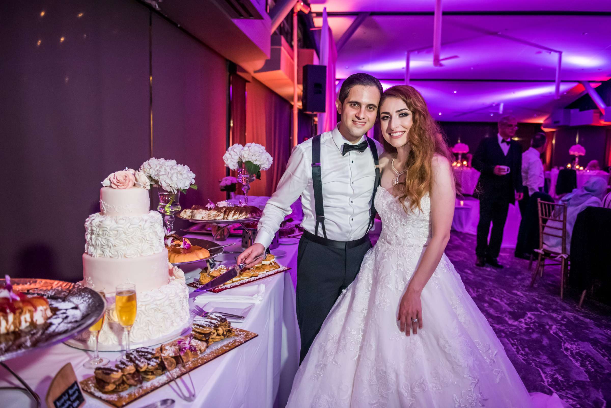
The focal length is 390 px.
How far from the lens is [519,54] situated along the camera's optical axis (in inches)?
376

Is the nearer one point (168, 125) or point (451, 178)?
point (451, 178)

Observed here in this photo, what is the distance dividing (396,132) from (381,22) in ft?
22.7

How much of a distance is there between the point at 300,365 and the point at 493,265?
4236mm

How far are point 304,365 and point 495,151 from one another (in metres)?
4.27

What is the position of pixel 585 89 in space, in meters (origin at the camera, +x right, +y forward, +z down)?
(9.51, 13.38, -3.90)

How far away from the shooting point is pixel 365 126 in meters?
1.90

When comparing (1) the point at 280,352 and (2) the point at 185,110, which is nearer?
(1) the point at 280,352

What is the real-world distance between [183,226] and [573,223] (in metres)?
4.54

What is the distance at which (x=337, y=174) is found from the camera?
6.64ft

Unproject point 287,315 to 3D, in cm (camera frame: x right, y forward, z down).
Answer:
(-10, 216, 61)

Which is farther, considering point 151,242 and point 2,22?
point 2,22

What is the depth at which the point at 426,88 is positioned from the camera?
13664 millimetres

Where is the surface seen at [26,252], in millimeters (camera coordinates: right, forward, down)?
(-1876, 2652, 325)

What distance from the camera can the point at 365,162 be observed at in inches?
80.7

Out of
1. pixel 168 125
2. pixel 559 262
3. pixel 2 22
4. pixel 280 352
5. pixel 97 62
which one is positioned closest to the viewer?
pixel 280 352

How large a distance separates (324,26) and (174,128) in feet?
9.51

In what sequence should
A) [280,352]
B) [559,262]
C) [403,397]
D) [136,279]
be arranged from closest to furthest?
[136,279] → [403,397] → [280,352] → [559,262]

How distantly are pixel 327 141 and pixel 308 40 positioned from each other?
8.72 meters

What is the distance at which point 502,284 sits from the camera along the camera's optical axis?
4.62 meters

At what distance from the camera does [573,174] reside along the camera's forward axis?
934 centimetres

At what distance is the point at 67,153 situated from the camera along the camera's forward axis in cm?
293

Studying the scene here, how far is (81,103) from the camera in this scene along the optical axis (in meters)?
3.04
